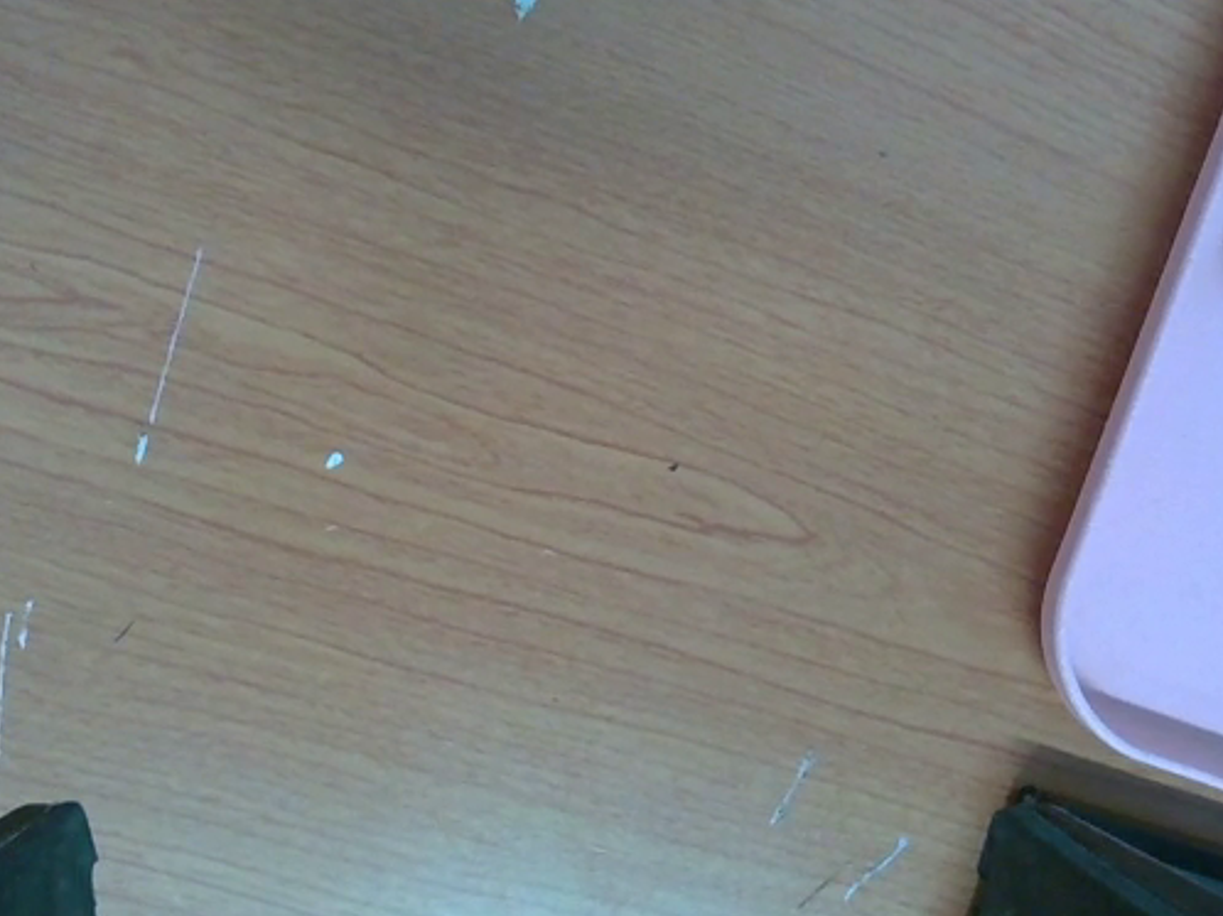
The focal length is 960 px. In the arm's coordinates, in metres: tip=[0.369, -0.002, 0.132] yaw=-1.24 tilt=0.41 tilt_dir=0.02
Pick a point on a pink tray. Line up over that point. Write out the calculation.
Pink tray: pixel (1187, 588)
Spot straight below the gripper: (467, 649)
Gap right in the image ≈ 0.174 m
Gap up in the image ≈ 0.011 m
Image right, in the arm's axes = (cos(yaw), sin(yaw)) = (cos(-1.24), sin(-1.24)) = (0.325, -0.946)
Image up, in the arm's axes = (-sin(yaw), cos(yaw)) = (0.946, 0.325)
Move = gap right × image right + gap up × image up = 0.174 × (0.325, -0.946) + 0.011 × (0.946, 0.325) = (0.067, -0.161) m
Goal = tip + move = (0.369, -0.002) + (0.067, -0.161) = (0.436, -0.163) m
Length of the move = √(0.067² + (-0.161)²) = 0.174 m
Lined up already (within 0.02 m)? 0.174 ≥ 0.02, so no
